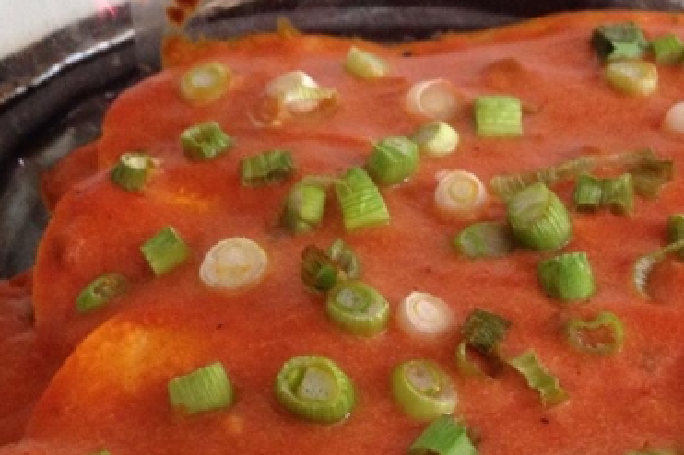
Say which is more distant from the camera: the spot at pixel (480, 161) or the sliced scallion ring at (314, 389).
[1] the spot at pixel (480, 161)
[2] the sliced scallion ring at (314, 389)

[1] the spot at pixel (480, 161)

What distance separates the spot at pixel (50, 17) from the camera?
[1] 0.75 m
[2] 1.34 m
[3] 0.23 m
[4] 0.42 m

[4] 0.42 m

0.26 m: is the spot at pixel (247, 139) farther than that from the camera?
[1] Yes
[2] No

[1] Yes

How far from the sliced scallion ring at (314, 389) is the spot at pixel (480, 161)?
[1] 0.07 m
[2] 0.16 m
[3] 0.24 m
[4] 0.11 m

[1] 0.07 m

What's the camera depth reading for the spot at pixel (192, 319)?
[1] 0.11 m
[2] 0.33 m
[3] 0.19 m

[2] 0.33 m

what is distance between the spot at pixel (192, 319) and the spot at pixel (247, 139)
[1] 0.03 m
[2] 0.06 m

[2] 0.06 m

